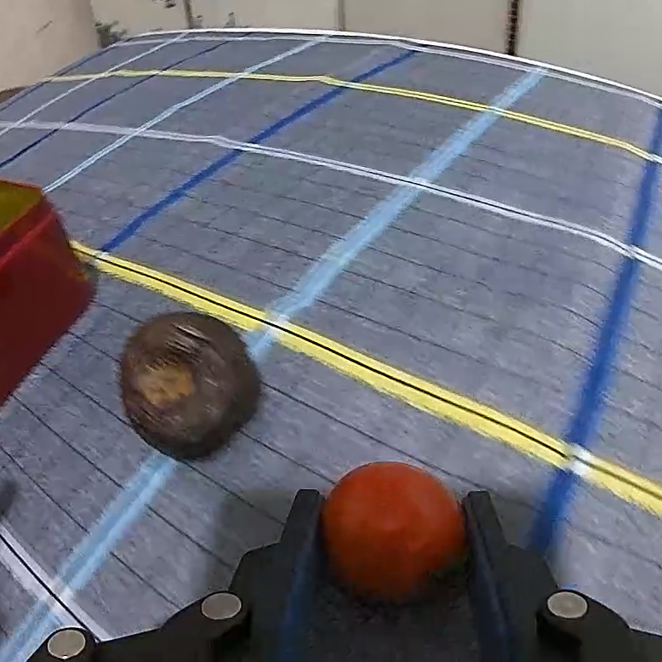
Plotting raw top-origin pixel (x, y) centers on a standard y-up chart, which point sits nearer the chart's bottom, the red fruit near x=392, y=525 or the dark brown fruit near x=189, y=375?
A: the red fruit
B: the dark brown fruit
B
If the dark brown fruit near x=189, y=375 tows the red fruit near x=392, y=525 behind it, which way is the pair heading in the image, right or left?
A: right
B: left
B
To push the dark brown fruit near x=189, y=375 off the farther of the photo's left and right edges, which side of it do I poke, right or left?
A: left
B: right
A
